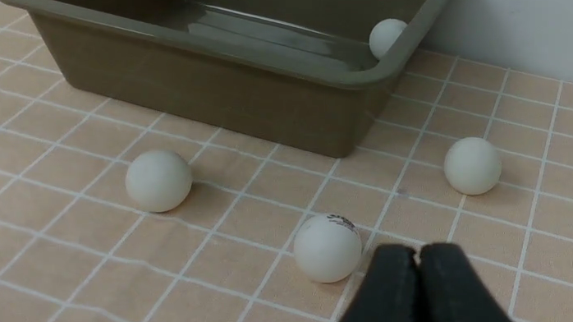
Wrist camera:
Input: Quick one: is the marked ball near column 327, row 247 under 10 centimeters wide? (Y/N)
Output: Y
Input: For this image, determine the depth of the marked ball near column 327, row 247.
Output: 42.5 centimeters
